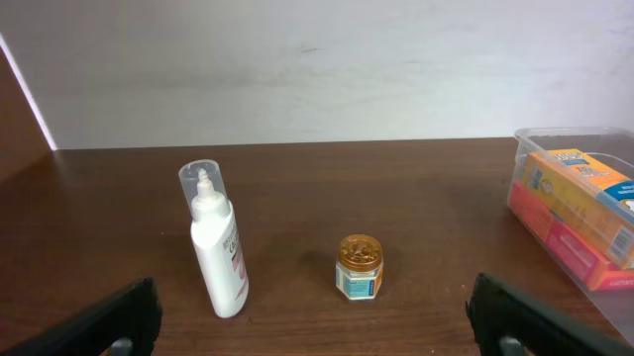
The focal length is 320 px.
[request] Give the depth of pixel (457,257) relative to the camera.
[reply] about 34.4 cm
[request] Pixel (541,318) to pixel (231,311), how far?
[reply] about 26.6 cm
[request] how far behind pixel (541,318), depth-wise, is pixel (231,311)?
[reply] about 21.7 cm
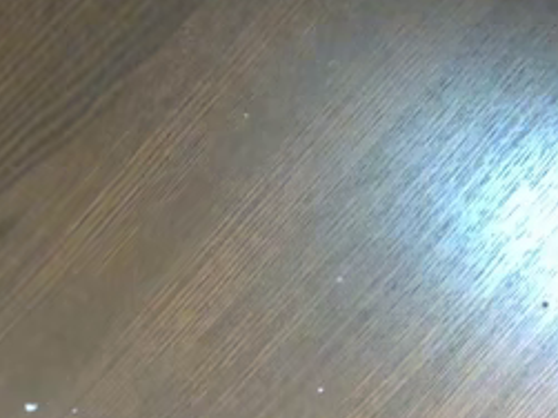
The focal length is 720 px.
[request] Give the depth of pixel (507,116) relative to the camera.
[reply] about 34.0 cm
[request] Pixel (430,110) to pixel (232,245), how far?
[reply] about 10.8 cm
[request] how far behind pixel (43,10), depth-wise, is pixel (232,245)?
[reply] about 4.3 cm
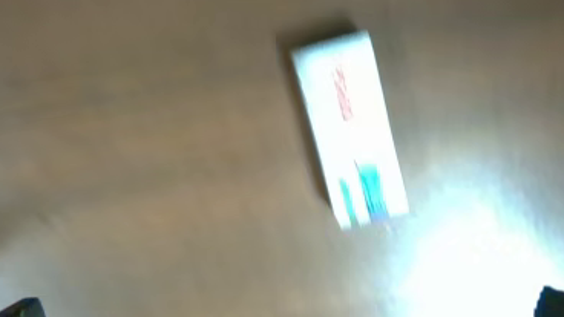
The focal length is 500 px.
[request] Give the depth of pixel (25,138) relative to the camera.
[reply] about 35.5 cm
[request] Pixel (25,138) to pixel (229,192), how far?
[reply] about 15.3 cm
